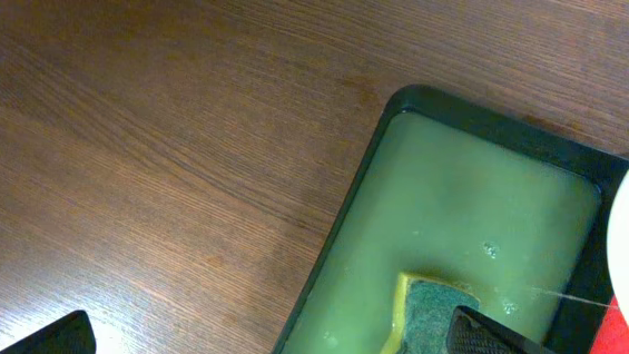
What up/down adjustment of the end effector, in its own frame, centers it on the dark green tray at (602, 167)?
down by 2.1 cm
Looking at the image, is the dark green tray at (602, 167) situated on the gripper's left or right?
right
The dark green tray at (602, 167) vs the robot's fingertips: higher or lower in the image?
higher
